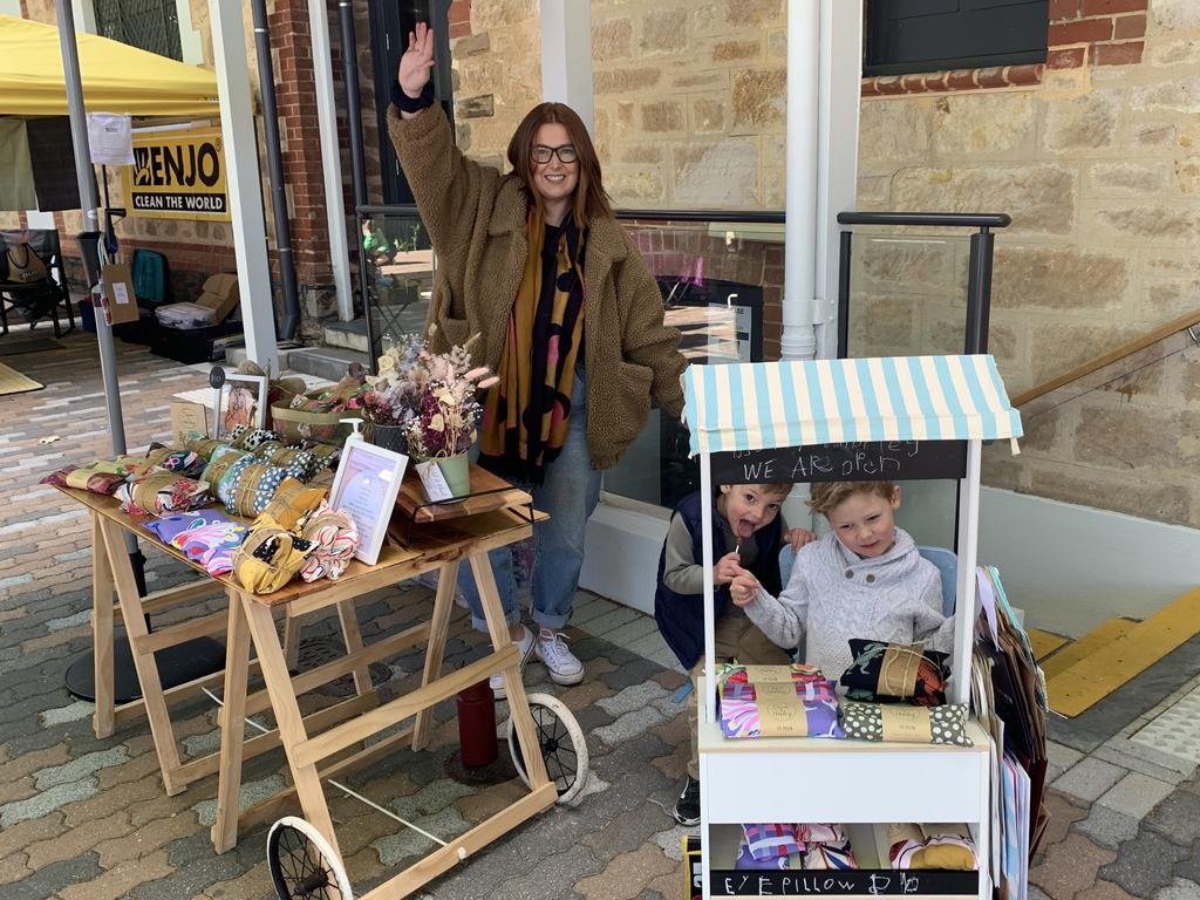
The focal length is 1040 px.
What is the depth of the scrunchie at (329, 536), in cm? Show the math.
Endpoints: (326, 501), (326, 579)
Physical span ~ 17.9 cm
Apparent span = 579 - 501 = 78 px
Distance from the camera = focal length * physical span / apparent span = 1040 * 17.9 / 78 = 238.7 cm
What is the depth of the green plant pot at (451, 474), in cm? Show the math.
Endpoints: (461, 452), (461, 498)
Physical span ~ 11.5 cm
Apparent span = 498 - 452 = 46 px
Distance from the camera = focal length * physical span / apparent span = 1040 * 11.5 / 46 = 260.0 cm
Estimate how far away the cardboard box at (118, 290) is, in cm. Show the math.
Endpoints: (112, 263), (124, 324)
Physical span ~ 22.9 cm
Apparent span = sqrt((124 - 112)**2 + (324 - 263)**2) = 62 px
Distance from the camera = focal length * physical span / apparent span = 1040 * 22.9 / 62 = 384.1 cm
